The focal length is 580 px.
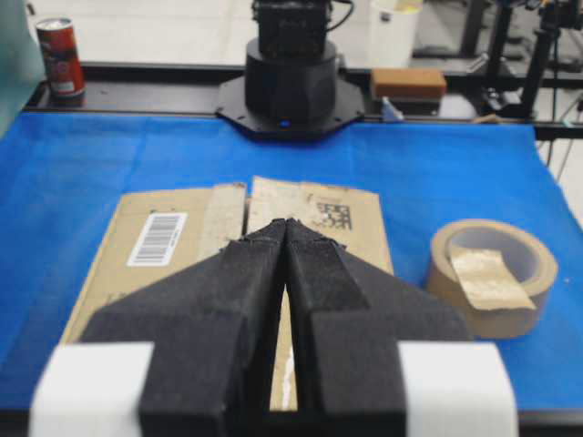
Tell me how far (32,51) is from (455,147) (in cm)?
64.8

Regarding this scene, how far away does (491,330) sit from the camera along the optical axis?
47.6cm

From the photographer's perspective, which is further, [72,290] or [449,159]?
[449,159]

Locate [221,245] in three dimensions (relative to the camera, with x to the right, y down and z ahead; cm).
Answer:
(-4.1, 2.2, 40.4)

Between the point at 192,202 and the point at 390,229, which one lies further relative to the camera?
the point at 390,229

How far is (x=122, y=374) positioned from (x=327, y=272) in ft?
0.139

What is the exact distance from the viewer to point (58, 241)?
22.69 inches

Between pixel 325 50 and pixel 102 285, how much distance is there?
527 millimetres

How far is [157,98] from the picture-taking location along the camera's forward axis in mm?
909

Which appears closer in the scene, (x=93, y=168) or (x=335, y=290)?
(x=335, y=290)

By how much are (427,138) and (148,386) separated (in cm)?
79.3

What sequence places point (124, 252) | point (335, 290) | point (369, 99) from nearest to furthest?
point (335, 290) → point (124, 252) → point (369, 99)

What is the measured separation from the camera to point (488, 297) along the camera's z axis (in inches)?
18.67

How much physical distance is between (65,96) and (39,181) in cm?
28.1

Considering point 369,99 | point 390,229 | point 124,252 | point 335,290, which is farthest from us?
point 369,99

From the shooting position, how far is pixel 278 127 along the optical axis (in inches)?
30.65

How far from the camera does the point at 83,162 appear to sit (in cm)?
71.3

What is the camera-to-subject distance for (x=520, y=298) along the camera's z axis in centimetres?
47.4

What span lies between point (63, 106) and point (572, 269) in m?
0.719

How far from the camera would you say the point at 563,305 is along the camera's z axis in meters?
0.532

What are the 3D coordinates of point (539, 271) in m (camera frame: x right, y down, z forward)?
(0.225, 0.050, 0.502)

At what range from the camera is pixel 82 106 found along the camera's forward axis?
872 mm

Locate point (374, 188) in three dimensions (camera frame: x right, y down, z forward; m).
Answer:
(0.113, -0.031, 0.696)
